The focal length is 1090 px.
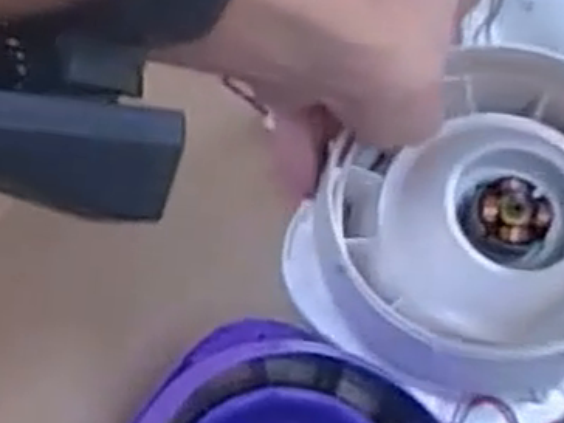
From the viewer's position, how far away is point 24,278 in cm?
47.7

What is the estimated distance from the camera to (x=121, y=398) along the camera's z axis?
0.47m

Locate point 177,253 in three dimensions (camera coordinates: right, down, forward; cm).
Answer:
(-4.7, 1.9, 48.5)

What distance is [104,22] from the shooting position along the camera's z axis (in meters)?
0.26

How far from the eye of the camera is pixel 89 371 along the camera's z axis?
0.47m

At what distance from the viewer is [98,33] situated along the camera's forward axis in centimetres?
25.6

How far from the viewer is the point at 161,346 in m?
0.47

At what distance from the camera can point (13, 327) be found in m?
0.47

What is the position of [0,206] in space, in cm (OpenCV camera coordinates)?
(-12.7, -0.2, 48.1)

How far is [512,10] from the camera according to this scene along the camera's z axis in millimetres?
488

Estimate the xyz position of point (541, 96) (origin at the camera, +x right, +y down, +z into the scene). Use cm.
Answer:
(10.3, -4.7, 47.0)

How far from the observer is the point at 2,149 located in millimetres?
248
